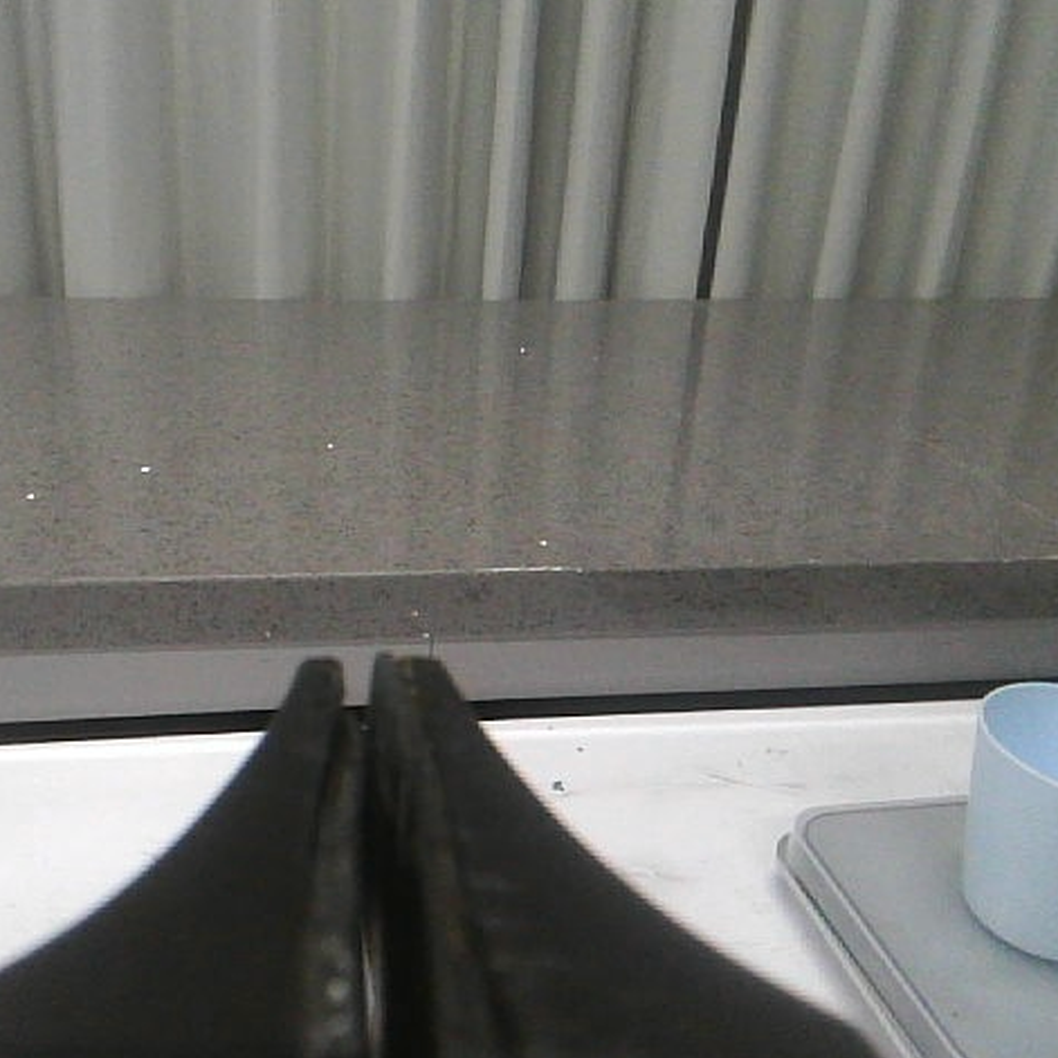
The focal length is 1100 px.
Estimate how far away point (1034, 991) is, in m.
0.403
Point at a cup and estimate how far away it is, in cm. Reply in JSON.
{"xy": [1032, 782], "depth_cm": 38.9}
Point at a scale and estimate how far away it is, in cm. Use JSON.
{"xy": [976, 1007], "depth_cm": 39.7}
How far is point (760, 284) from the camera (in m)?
1.277
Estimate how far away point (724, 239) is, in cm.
124.7
